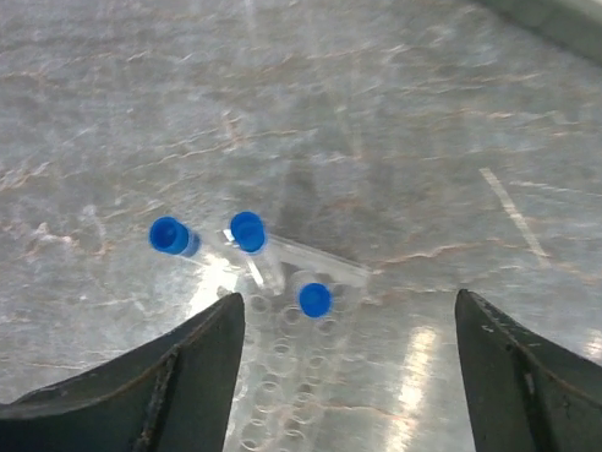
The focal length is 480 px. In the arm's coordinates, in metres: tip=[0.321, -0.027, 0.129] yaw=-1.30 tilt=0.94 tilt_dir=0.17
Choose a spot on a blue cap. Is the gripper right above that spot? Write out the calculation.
Blue cap: pixel (315, 298)
Spot straight below the gripper: (339, 300)
Offset right in the picture ≈ -0.009 m
Offset up in the picture ≈ 0.001 m
Picture right, in the arm's axes = (cos(yaw), sin(yaw)) = (cos(-1.30), sin(-1.30)) = (0.267, -0.964)
Picture up, in the arm's axes = (-sin(yaw), cos(yaw)) = (0.964, 0.267)
Move = offset right × picture right + offset up × picture up = -0.009 × (0.267, -0.964) + 0.001 × (0.964, 0.267) = (-0.001, 0.009) m
New position = tip + move = (0.321, -0.027) + (-0.001, 0.009) = (0.320, -0.018) m
Distance to move = √((-0.001)² + 0.009²) = 0.009 m
Lined up (within 0.02 m)? 0.009 < 0.02, so yes
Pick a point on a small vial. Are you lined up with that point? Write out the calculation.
Small vial: pixel (246, 226)
Spot straight below the gripper: (339, 300)
Offset right in the picture ≈ -0.034 m
Offset up in the picture ≈ 0.027 m
Picture right, in the arm's axes = (cos(yaw), sin(yaw)) = (cos(-1.30), sin(-1.30)) = (0.267, -0.964)
Picture up, in the arm's axes = (-sin(yaw), cos(yaw)) = (0.964, 0.267)
Move = offset right × picture right + offset up × picture up = -0.034 × (0.267, -0.964) + 0.027 × (0.964, 0.267) = (0.017, 0.040) m
New position = tip + move = (0.321, -0.027) + (0.017, 0.040) = (0.338, 0.013) m
Distance to move = √(0.017² + 0.040²) = 0.043 m
Lined up (within 0.02 m)? 0.043 ≥ 0.02, so no
